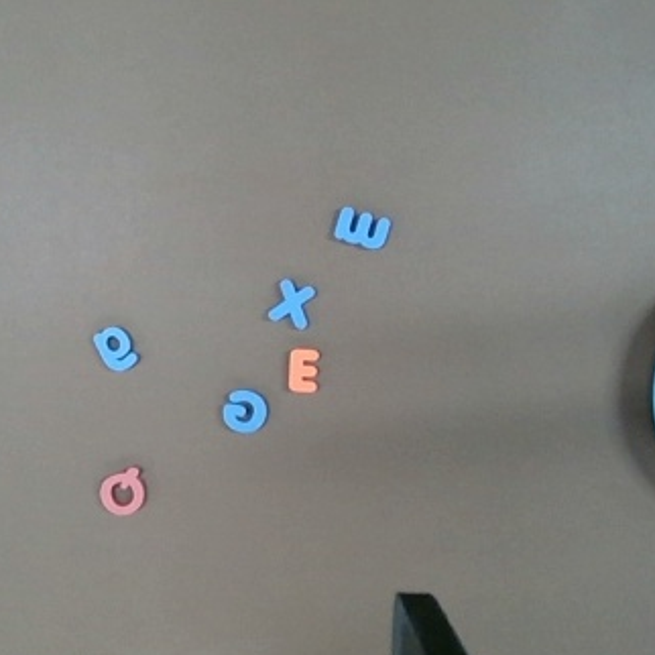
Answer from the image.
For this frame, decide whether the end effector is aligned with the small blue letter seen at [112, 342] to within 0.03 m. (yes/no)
no
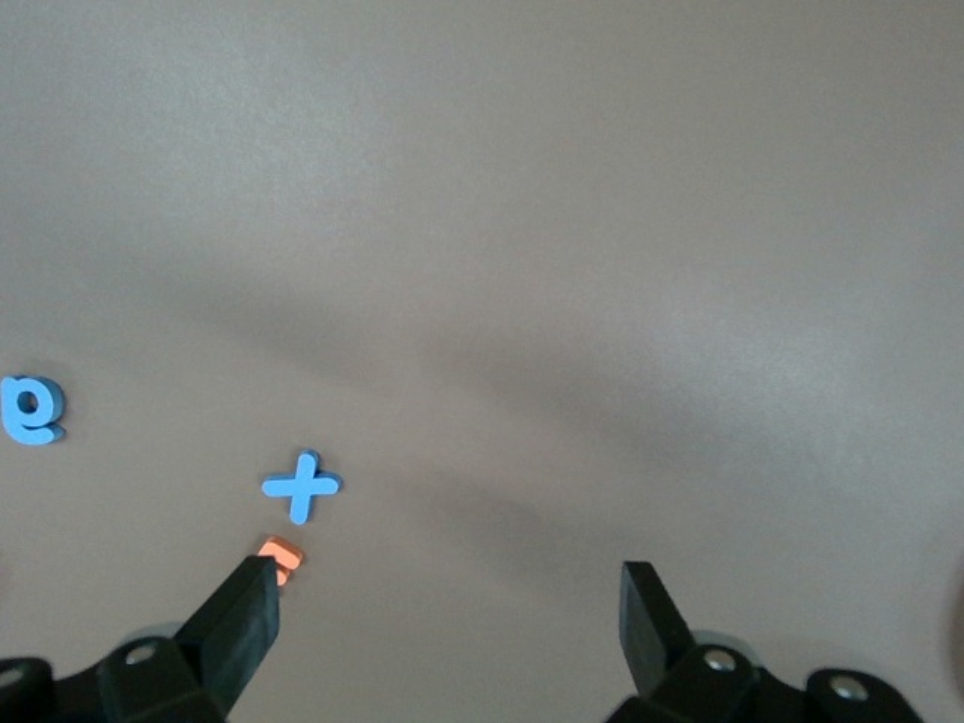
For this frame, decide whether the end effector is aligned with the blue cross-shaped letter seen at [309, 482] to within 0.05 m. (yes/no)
no
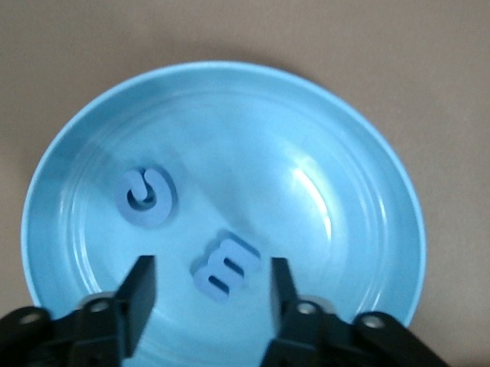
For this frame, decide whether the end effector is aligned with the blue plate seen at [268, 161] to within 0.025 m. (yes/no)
no
